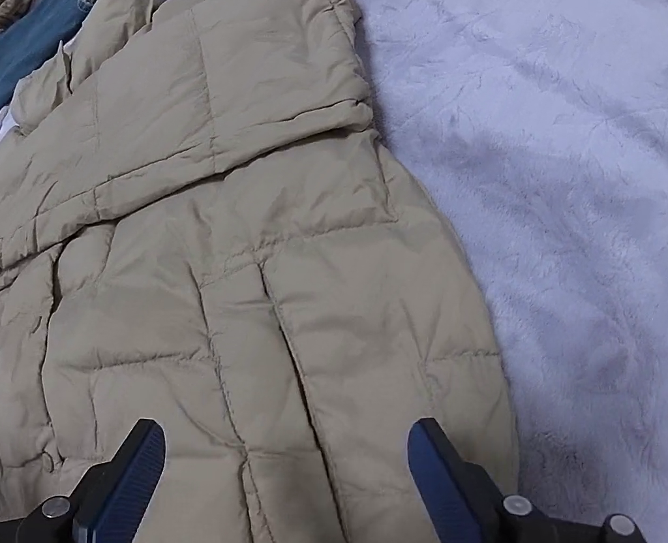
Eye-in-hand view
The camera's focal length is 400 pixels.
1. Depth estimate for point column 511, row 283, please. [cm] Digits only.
17.9
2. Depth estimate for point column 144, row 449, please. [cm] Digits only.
8.7
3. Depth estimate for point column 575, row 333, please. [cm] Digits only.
16.2
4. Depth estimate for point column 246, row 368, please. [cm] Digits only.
18.3
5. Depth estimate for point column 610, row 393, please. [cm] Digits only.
14.8
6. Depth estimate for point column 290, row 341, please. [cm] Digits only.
18.4
